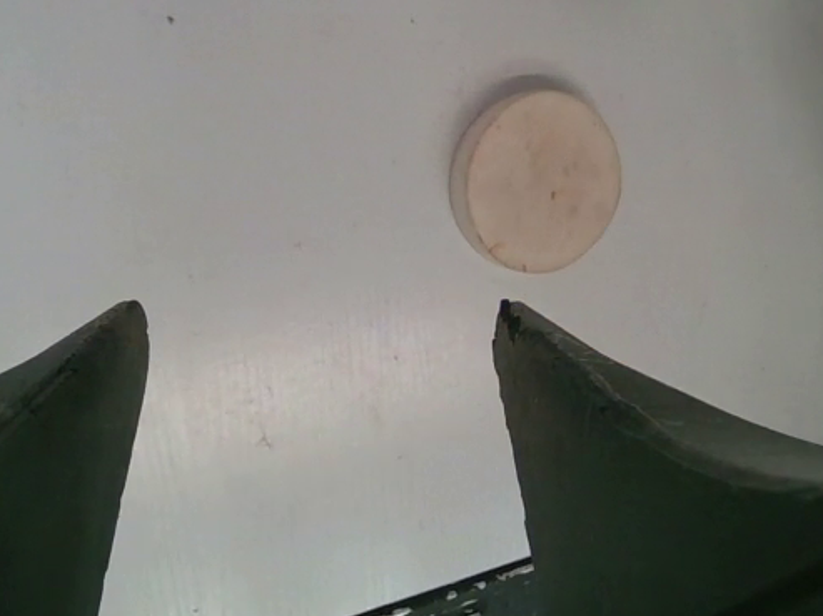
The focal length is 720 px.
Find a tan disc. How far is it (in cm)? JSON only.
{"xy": [538, 176], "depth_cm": 34.2}
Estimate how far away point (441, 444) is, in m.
0.36
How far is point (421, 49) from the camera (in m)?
0.32
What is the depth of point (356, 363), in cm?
34.1
